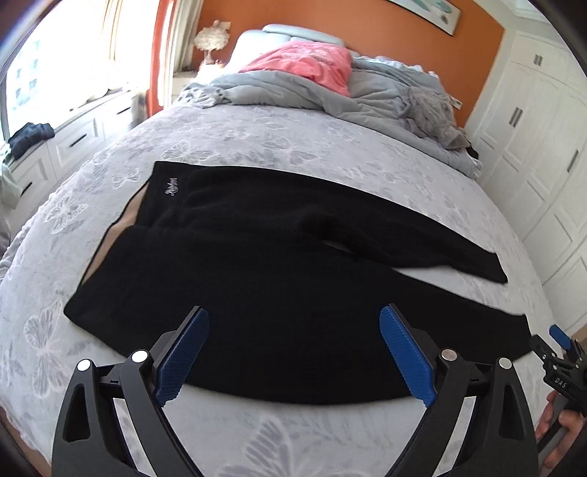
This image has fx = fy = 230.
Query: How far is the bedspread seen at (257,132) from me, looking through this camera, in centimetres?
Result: Roughly 57.8cm from the viewpoint.
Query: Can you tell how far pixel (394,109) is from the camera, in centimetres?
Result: Depth: 109.0cm.
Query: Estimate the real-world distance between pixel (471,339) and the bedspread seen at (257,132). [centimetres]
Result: Straight line: 70.1cm.
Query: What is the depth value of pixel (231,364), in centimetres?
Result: Around 19.7cm.
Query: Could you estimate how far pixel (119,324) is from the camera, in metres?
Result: Around 0.180m.
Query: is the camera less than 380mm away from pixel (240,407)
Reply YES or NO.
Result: YES
